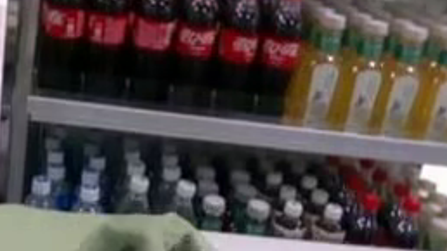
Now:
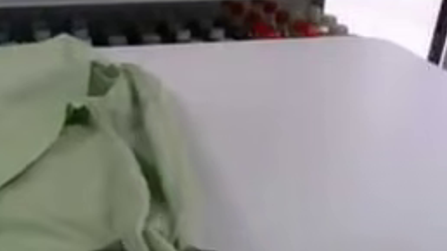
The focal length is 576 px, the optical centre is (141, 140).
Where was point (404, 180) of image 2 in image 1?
out of view
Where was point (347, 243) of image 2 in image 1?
out of view
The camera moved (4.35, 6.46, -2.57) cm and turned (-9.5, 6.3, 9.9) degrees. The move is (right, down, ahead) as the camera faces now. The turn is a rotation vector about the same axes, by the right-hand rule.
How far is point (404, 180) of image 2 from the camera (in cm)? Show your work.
In image 1: out of view, so can't triangulate
Estimated depth ≈ 28.5 cm
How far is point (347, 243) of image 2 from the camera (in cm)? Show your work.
In image 1: out of view, so can't triangulate
Estimated depth ≈ 24.0 cm
